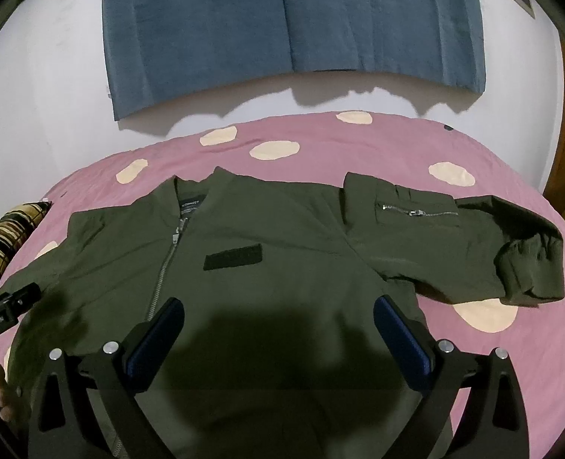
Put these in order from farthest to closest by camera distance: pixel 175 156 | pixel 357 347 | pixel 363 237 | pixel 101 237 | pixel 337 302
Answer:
pixel 175 156
pixel 101 237
pixel 363 237
pixel 337 302
pixel 357 347

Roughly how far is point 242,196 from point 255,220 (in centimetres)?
6.2

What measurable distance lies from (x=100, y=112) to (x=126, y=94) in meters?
0.23

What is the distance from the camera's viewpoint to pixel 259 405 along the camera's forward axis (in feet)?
0.42

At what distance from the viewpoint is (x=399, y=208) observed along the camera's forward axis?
0.26 m

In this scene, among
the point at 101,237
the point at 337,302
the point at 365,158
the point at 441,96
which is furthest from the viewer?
the point at 441,96

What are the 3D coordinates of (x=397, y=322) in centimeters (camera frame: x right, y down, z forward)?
(4.9, 3.9, 8.4)

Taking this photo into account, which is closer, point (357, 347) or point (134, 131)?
point (357, 347)

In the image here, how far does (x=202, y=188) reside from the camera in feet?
1.24

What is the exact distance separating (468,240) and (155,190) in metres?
0.48

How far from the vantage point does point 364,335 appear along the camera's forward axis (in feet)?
0.50

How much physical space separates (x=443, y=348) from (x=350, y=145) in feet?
1.47

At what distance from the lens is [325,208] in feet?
0.89

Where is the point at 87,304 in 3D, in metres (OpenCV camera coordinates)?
(-0.241, 0.091, 0.197)

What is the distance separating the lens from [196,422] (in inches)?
4.66

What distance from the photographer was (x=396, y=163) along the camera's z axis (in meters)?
0.39

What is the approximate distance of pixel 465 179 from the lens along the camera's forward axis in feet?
1.09

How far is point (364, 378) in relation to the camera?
0.422 ft

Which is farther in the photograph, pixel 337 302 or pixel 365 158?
pixel 365 158

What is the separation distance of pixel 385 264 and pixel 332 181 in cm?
20.6

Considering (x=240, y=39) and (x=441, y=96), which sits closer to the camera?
(x=240, y=39)

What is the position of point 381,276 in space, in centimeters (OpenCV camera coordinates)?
(8.6, 4.1, 18.5)

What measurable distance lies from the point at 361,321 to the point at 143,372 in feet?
0.49
